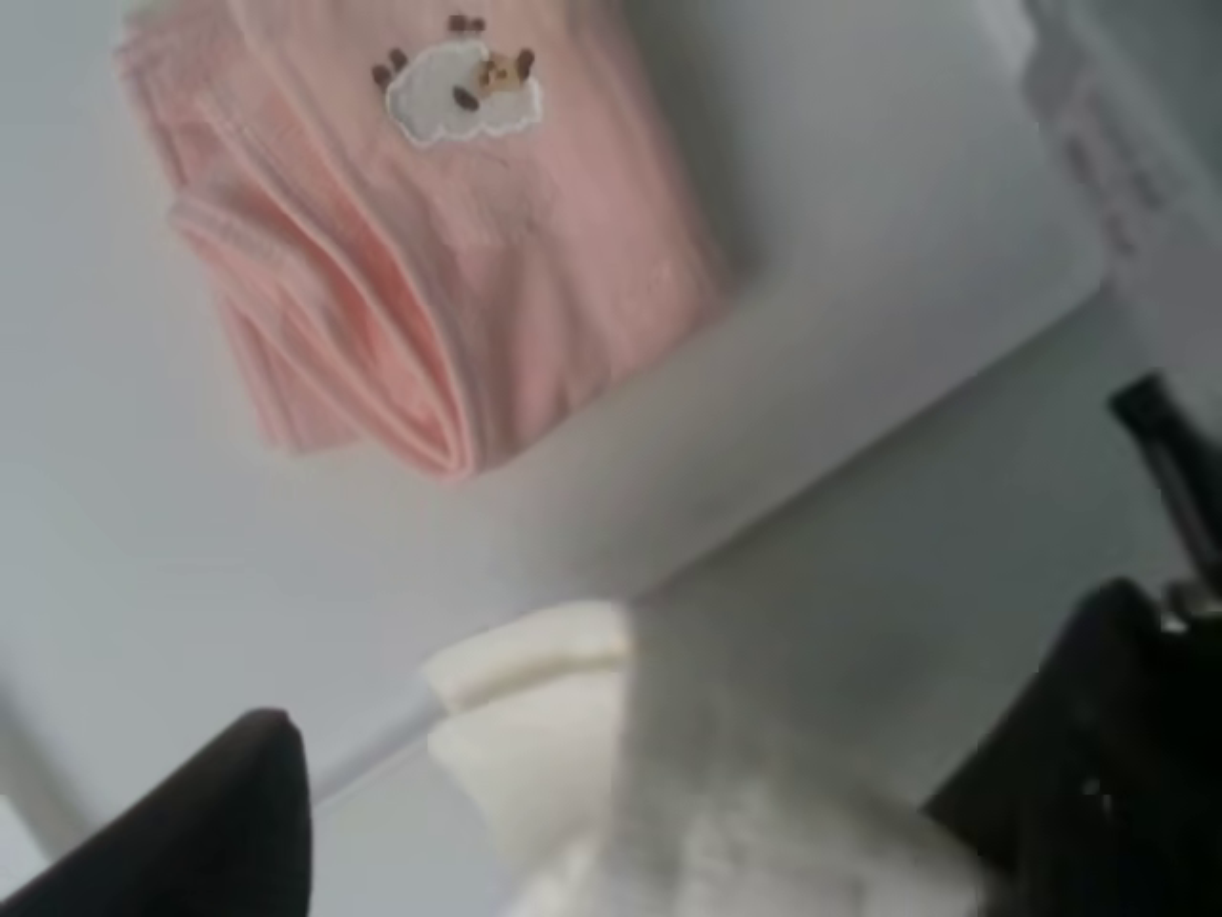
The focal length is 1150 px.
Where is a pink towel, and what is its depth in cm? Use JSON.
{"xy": [411, 249], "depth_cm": 26.2}
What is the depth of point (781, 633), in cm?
35.5
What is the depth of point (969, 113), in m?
0.36
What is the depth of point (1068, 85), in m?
0.37
